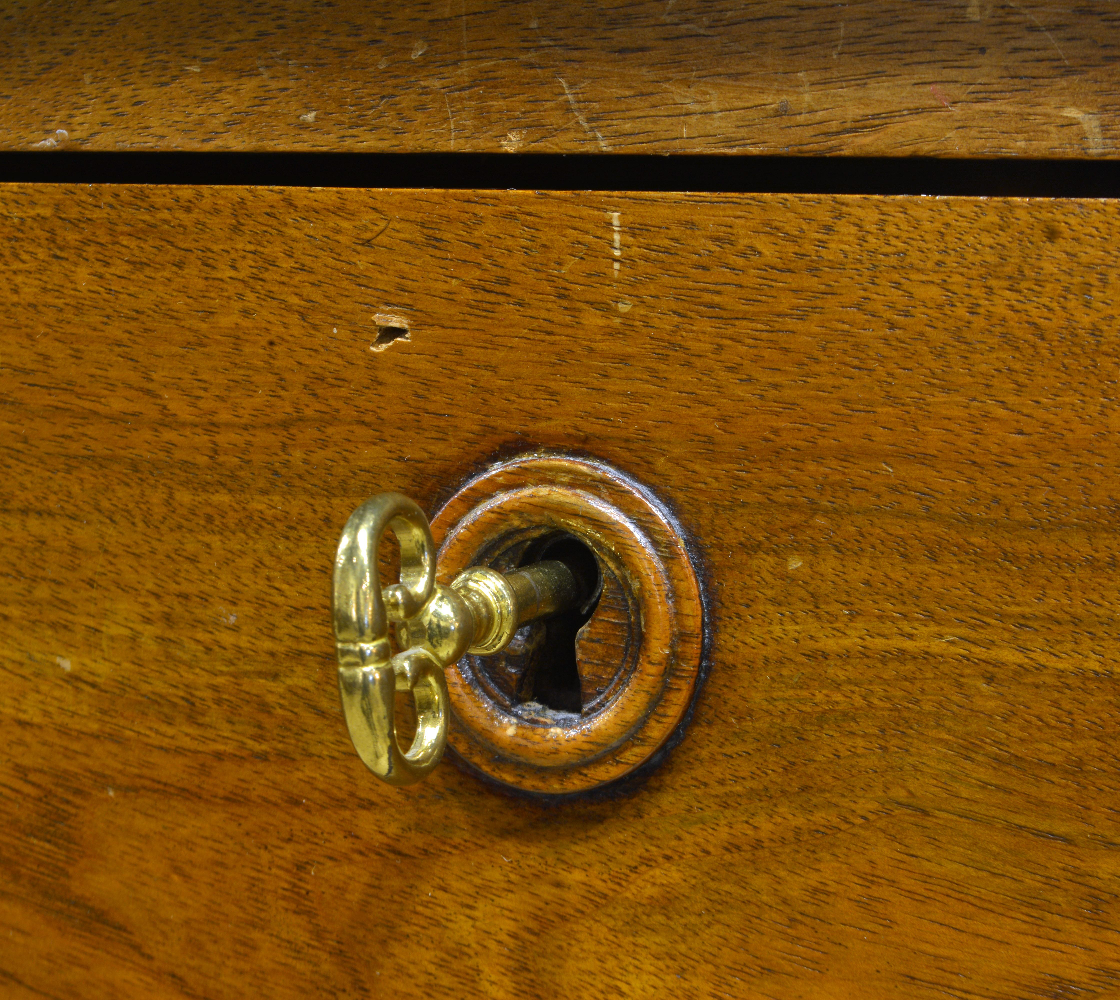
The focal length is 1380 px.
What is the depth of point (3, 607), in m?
0.185
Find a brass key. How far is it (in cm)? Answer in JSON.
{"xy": [421, 629], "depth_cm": 14.2}
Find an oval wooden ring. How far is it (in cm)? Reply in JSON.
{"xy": [650, 603], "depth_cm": 15.9}
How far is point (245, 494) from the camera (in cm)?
17.3
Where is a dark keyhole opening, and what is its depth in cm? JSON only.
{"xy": [563, 626], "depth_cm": 17.4}
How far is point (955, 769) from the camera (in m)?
0.156
